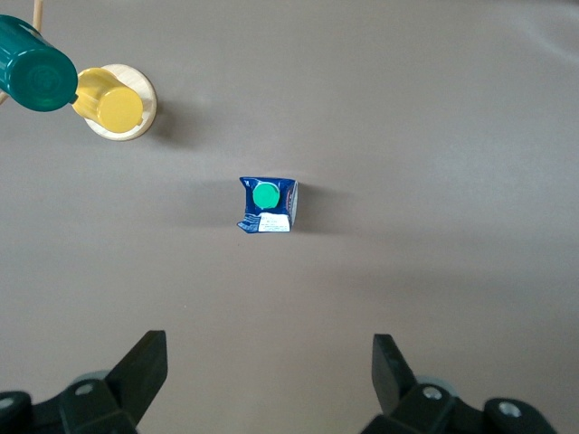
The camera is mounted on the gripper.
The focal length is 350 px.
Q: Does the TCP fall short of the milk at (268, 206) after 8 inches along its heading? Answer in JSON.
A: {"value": true}
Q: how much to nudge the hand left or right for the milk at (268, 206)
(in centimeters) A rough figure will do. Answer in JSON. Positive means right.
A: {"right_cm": -2}
